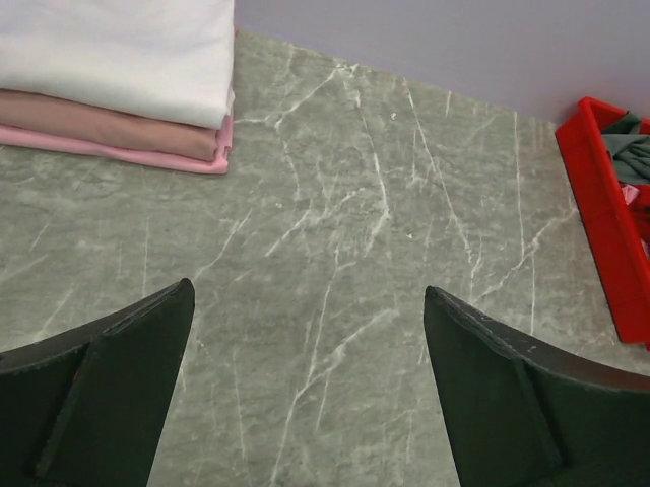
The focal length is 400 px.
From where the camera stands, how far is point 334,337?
43.0 cm

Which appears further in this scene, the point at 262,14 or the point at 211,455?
the point at 262,14

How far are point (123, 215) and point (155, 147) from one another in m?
0.08

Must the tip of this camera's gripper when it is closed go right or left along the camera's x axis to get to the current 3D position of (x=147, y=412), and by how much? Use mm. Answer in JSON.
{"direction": "left", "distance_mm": 44}

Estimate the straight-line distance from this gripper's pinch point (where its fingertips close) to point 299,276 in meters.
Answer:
0.29

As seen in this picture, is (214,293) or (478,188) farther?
(478,188)

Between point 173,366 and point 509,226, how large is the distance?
58.2cm

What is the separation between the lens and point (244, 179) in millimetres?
463

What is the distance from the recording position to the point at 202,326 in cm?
38.4

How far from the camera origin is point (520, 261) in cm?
58.4

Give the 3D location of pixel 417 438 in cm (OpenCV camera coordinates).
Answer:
(10.1, 20.5, 42.1)

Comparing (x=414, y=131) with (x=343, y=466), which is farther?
(x=414, y=131)

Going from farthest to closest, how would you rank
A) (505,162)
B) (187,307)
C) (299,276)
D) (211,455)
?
1. (505,162)
2. (299,276)
3. (211,455)
4. (187,307)

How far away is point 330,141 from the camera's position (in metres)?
0.53

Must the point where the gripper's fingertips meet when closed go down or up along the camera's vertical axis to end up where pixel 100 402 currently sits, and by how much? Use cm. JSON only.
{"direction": "down", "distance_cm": 1.8}

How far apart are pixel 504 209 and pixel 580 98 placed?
11.82 inches

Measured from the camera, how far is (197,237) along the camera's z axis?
0.41m

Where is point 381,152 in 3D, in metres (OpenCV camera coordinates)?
(0.082, -0.132, 0.562)

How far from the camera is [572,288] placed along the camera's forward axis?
60.3cm

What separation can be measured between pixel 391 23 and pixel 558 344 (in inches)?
20.00

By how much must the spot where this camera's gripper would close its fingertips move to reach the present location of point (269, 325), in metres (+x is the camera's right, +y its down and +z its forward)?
(-0.049, 0.064, 0.259)

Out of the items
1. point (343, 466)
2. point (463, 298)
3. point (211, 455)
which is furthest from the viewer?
point (463, 298)

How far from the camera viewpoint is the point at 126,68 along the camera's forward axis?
379mm

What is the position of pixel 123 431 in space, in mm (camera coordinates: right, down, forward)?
(-50, 47, 99)

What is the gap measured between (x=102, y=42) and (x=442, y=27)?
1.462 ft

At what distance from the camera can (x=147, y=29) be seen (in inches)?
16.01

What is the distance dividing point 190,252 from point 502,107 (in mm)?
617
